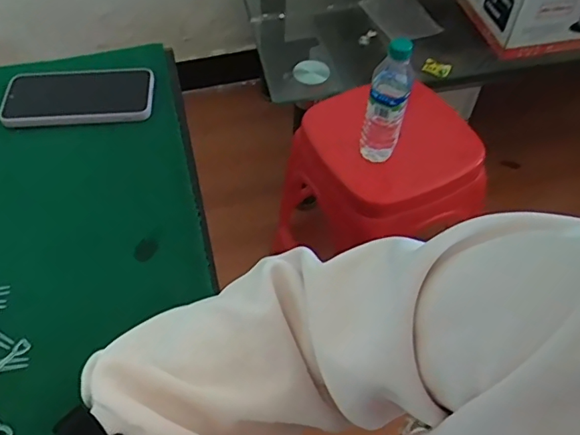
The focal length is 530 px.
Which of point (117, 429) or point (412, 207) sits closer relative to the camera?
point (117, 429)

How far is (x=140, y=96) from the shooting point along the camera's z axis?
56.4 cm

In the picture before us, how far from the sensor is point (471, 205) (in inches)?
36.67

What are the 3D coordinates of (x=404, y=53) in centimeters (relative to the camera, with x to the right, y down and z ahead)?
(16.7, -23.9, 77.8)

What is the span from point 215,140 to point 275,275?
4.811 ft

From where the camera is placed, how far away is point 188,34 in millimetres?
1565

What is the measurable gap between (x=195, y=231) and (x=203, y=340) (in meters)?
0.159

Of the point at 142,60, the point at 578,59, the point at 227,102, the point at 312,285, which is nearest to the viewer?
the point at 312,285

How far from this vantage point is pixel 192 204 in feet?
1.619

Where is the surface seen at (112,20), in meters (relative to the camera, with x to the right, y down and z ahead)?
(-0.482, -0.533, 1.412)

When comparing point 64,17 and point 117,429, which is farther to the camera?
point 64,17

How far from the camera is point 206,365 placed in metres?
0.331

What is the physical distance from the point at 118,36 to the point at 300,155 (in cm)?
74.9

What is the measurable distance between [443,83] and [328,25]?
0.375 meters

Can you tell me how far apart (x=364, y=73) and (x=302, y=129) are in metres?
0.377

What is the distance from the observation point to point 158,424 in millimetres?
299

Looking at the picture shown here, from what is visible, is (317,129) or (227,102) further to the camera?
(227,102)

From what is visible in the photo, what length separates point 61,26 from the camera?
1400mm

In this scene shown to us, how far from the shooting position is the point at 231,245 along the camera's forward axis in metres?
1.426

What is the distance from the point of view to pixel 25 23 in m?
1.368

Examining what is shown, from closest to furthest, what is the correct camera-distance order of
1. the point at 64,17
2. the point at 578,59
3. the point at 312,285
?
the point at 312,285, the point at 578,59, the point at 64,17

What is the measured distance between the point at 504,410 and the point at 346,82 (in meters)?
1.259

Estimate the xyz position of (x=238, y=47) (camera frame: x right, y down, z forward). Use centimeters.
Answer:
(-15.5, -50.8, 157.8)
